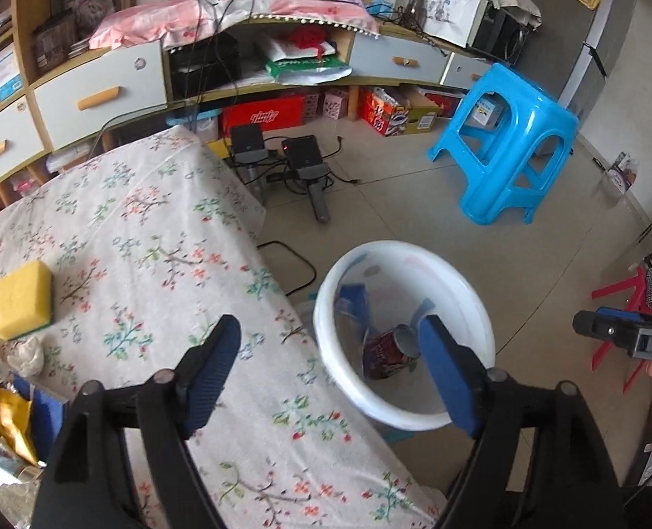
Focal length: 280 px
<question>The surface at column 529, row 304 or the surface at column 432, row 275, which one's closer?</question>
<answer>the surface at column 432, row 275</answer>
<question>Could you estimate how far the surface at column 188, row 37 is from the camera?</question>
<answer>0.433 m</answer>
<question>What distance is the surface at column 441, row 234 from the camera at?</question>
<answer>0.735 m</answer>
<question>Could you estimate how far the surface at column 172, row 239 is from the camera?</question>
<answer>0.227 m</answer>
